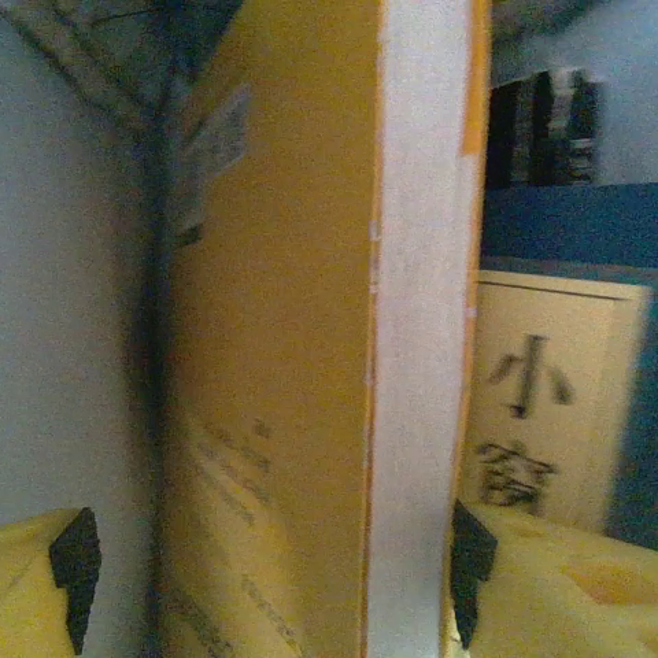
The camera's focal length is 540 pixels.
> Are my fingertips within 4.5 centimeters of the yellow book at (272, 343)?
Yes.
